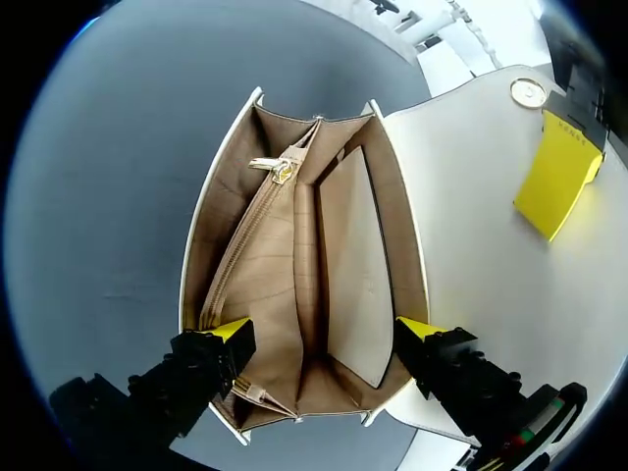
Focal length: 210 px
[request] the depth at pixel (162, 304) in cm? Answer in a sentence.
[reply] Relative to the camera, pixel (162, 304) sits at a depth of 12.8cm.
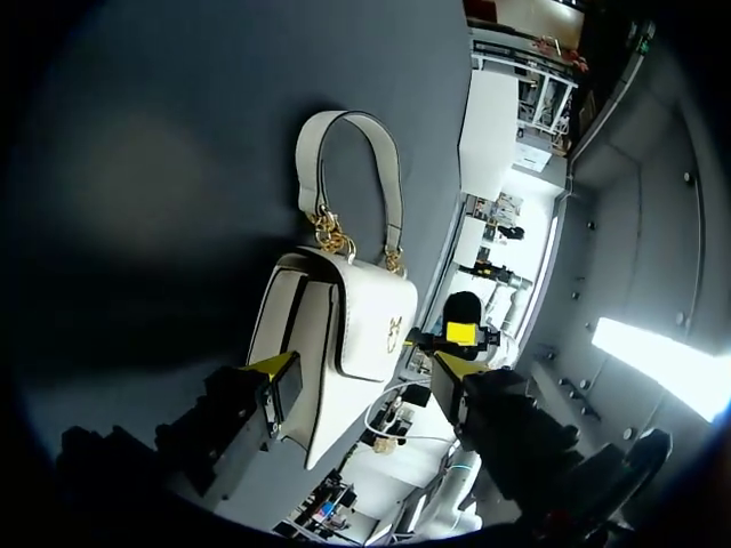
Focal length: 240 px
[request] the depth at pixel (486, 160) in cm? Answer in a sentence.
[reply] Relative to the camera, pixel (486, 160) sits at a depth of 51.8cm.
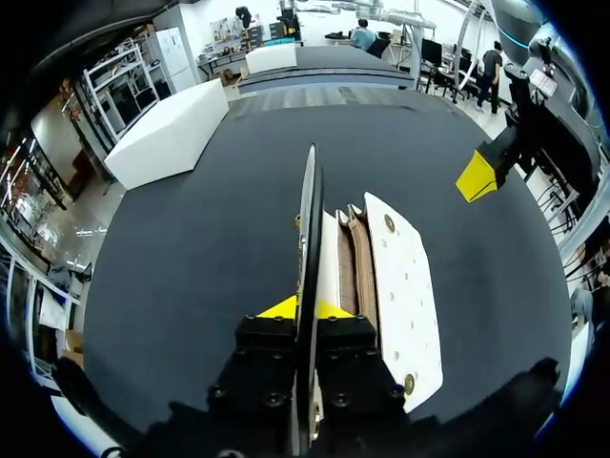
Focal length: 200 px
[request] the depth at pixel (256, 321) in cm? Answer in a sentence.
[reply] Relative to the camera, pixel (256, 321) sits at a depth of 8.5cm.
